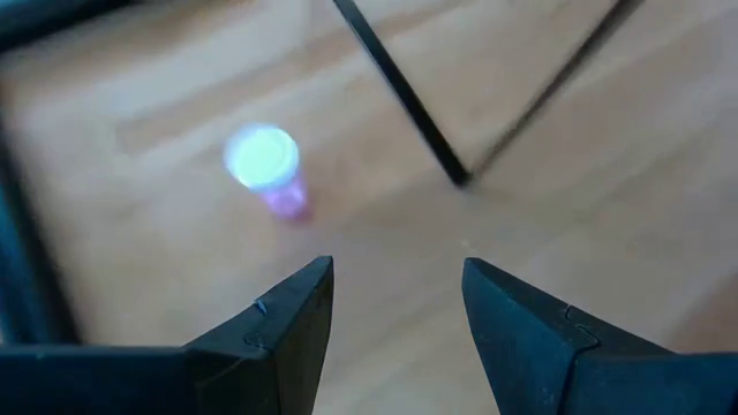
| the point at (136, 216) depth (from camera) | 0.199 m |
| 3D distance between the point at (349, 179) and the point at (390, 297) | 0.068 m |
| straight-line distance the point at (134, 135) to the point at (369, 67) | 0.142 m |
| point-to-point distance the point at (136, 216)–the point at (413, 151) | 0.155 m |
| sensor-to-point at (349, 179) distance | 0.209 m |
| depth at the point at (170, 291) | 0.189 m |
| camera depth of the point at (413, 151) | 0.214 m |
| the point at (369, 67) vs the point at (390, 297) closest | The point at (390, 297) |
